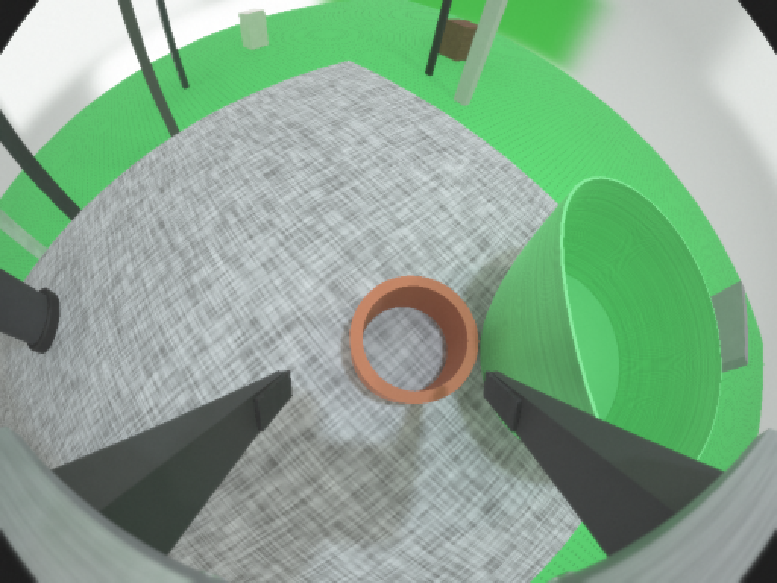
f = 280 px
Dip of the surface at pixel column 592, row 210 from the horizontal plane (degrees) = 87
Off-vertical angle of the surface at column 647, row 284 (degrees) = 6
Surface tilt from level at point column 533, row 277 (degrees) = 88
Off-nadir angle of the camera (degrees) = 23
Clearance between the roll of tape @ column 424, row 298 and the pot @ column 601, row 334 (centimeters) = 1.2
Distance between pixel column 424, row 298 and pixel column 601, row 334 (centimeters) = 22.6
